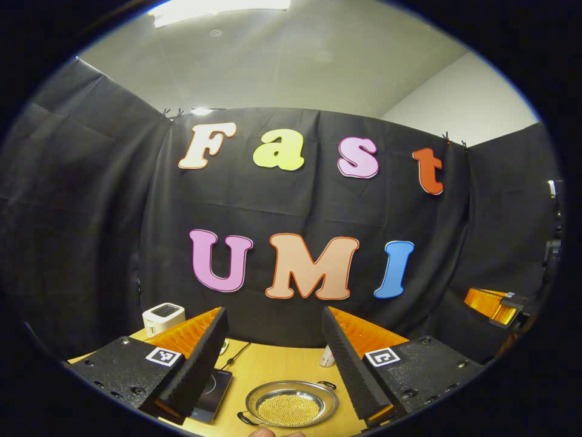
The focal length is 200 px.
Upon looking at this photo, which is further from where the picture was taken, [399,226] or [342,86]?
[342,86]

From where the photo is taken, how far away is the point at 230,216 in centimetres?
75.4

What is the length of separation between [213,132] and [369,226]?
85.7cm

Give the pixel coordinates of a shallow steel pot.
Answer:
(291, 403)

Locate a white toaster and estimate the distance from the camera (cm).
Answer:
[163,318], 54.1 cm

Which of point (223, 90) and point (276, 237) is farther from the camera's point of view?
point (223, 90)

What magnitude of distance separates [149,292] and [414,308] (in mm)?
1306

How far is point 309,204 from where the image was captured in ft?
2.414

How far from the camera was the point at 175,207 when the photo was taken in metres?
0.776

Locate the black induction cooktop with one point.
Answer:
[213,394]

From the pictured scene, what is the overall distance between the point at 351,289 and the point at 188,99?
253.5 cm

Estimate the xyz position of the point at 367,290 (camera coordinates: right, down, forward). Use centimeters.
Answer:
(31.7, 33.1, 70.3)

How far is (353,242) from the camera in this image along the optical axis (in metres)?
0.712

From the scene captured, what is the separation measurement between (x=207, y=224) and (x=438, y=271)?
1.051 metres

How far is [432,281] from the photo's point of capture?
2.184 feet

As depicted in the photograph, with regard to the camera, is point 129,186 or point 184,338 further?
point 129,186

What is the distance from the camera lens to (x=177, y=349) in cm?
7.1

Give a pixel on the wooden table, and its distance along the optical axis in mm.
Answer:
(276,365), 562 mm

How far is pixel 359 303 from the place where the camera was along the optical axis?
70.3 cm

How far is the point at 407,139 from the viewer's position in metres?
0.732

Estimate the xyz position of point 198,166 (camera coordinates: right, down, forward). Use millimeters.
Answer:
(-422, -275, 792)
